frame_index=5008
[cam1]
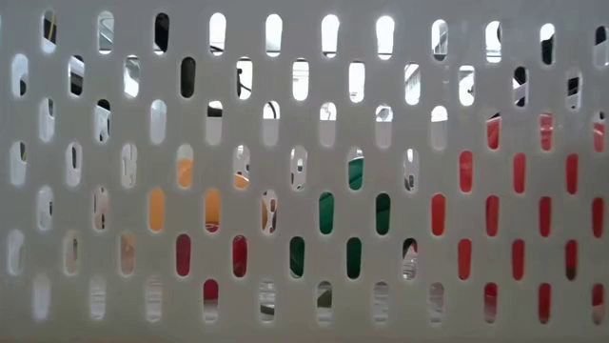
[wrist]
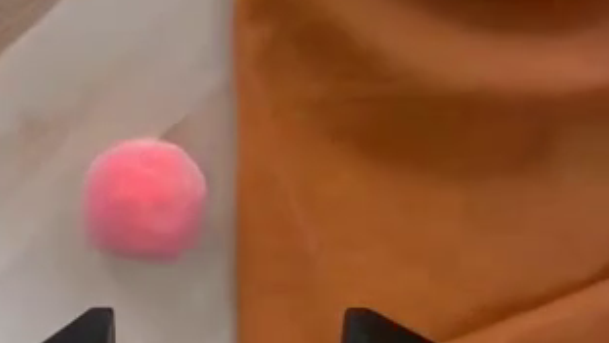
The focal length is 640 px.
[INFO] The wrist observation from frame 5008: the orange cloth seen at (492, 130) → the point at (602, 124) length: 1.1 inches.
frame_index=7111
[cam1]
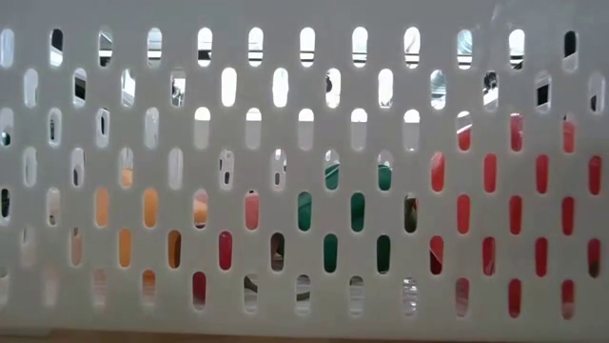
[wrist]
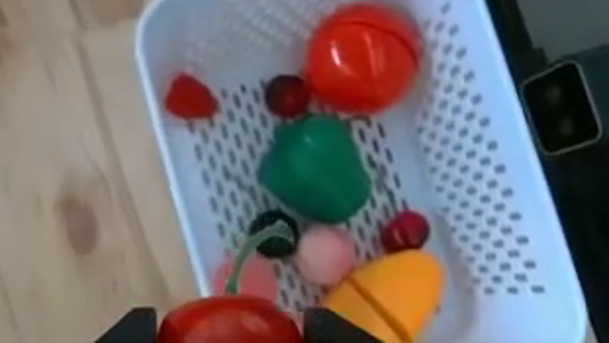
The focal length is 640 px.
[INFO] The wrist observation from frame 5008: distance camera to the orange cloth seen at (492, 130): 6.8 inches.
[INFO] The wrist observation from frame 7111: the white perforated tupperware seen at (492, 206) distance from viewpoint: 12.5 inches.
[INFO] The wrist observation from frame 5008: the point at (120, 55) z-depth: 6.6 inches.
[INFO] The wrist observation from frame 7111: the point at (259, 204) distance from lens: 13.3 inches.
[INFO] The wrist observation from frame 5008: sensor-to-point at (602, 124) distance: 7.0 inches.
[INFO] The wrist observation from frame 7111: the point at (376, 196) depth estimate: 14.0 inches.
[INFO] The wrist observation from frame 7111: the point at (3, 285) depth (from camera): 12.0 inches.
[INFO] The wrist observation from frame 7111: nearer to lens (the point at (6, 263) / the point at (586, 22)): The point at (6, 263).
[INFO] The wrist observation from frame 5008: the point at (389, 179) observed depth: 7.0 inches.
